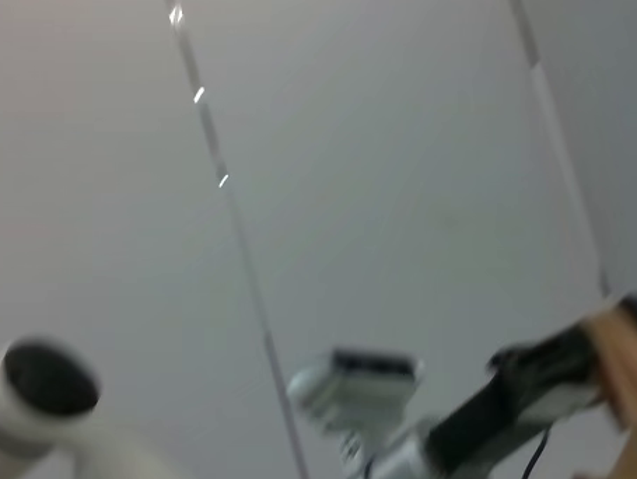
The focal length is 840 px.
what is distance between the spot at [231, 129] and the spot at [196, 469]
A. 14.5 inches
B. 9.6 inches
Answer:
A
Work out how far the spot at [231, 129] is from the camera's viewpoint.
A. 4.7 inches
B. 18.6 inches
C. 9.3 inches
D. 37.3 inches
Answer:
D
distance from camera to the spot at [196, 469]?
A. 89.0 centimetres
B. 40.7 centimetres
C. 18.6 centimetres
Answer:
A
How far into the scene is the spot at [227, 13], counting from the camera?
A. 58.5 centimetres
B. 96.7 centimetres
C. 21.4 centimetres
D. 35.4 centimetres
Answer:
B
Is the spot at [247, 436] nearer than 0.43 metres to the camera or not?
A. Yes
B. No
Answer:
B
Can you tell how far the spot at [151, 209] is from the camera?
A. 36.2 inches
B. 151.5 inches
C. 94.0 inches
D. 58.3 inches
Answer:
A
